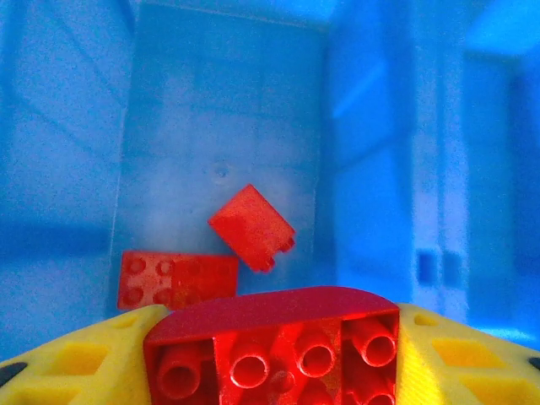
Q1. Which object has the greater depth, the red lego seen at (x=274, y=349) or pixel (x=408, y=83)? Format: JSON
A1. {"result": "pixel (x=408, y=83)"}

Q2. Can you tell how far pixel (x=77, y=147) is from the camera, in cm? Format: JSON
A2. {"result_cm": 14.7}

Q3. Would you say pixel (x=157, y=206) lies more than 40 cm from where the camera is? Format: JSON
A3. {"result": false}

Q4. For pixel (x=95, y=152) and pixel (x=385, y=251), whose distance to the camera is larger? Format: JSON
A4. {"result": "pixel (x=95, y=152)"}

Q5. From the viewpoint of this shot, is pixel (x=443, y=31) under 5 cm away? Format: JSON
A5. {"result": false}

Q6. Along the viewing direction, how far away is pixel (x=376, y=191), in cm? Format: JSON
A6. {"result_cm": 13.9}

